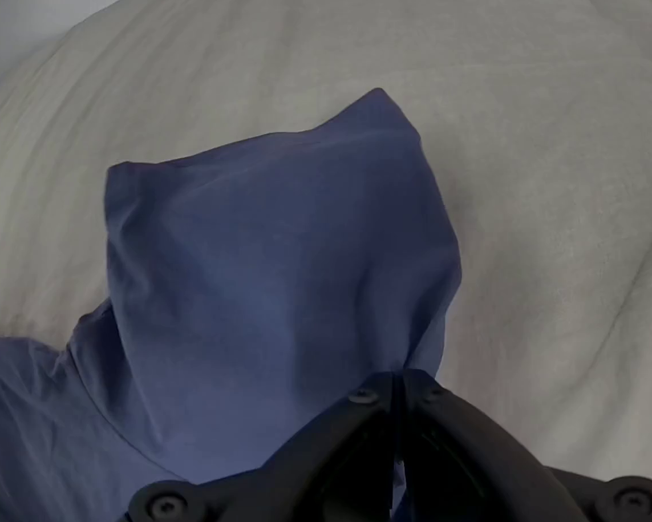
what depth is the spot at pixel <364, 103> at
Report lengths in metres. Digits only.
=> 0.164
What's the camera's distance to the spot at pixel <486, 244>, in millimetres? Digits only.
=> 127
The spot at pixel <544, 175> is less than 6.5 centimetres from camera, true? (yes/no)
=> No
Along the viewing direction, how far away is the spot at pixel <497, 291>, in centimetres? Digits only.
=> 11.9
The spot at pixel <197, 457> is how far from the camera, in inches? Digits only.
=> 5.1
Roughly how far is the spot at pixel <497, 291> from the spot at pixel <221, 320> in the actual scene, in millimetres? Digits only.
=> 121
